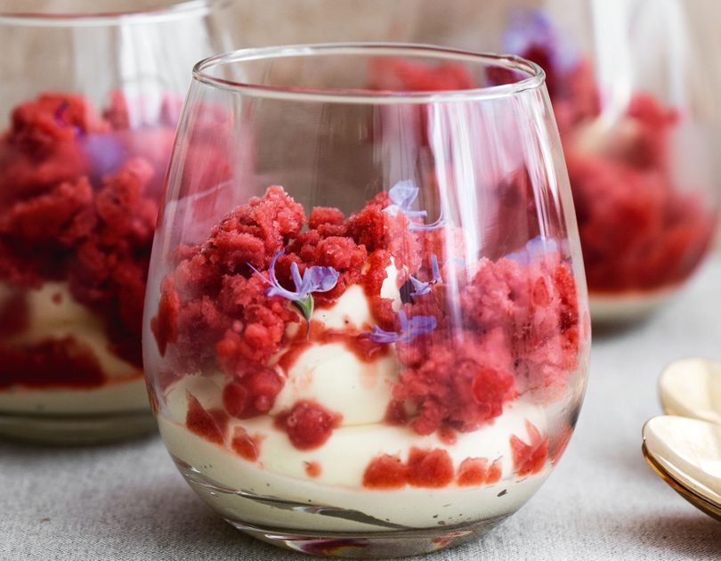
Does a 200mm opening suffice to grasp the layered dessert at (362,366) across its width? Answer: Yes
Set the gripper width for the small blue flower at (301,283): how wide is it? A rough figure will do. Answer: 17mm
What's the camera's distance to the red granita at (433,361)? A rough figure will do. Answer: 329mm
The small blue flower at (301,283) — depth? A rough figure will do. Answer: 332mm
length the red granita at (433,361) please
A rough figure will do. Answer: 85mm
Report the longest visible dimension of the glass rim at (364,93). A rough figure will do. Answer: 75mm
